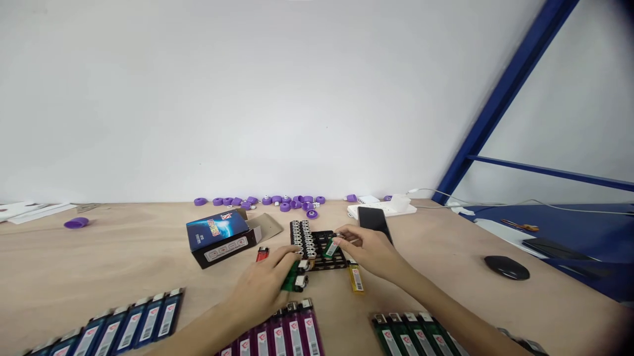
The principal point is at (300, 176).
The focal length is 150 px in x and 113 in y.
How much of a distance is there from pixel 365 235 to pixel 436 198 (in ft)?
2.008

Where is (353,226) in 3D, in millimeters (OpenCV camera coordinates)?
(98, 122, 281)

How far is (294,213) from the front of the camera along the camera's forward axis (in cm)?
54.2

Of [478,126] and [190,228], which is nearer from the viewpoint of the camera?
[190,228]

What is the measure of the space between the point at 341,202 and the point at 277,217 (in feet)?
0.865

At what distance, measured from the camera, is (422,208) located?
0.577 meters

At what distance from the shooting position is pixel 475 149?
511 mm

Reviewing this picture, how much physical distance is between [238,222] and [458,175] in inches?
30.37

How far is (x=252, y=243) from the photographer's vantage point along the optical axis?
39.0 cm

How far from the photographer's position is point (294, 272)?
0.710 feet

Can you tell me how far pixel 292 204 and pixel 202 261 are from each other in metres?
0.322

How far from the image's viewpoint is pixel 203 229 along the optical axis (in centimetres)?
36.4

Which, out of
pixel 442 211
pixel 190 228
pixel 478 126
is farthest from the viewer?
pixel 442 211

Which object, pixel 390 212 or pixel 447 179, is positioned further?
pixel 447 179

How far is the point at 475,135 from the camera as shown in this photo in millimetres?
492

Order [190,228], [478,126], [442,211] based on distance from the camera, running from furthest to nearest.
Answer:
[442,211], [478,126], [190,228]

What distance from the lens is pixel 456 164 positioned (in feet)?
1.791

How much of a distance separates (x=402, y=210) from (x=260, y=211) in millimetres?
486

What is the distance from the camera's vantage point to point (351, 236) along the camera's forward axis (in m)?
0.308

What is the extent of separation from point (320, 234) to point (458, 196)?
0.675 m

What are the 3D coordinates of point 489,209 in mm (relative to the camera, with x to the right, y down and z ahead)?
(791, 182, 638)

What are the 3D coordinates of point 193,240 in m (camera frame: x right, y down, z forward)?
(-0.231, 0.182, 0.331)

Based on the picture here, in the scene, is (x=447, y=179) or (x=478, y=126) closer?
(x=478, y=126)
